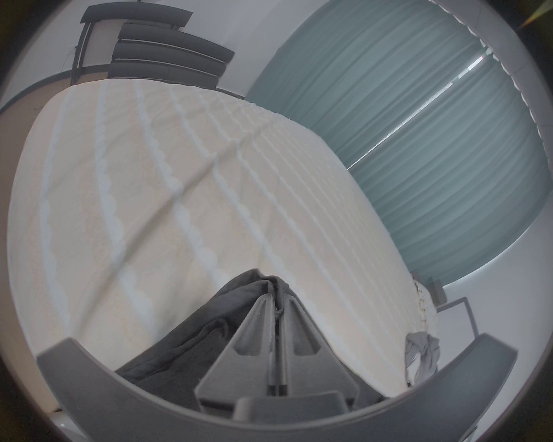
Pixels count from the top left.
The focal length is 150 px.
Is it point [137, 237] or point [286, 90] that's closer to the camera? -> Point [137, 237] is closer.
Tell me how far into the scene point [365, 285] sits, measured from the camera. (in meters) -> Around 0.336 m.
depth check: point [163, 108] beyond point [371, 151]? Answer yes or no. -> No.
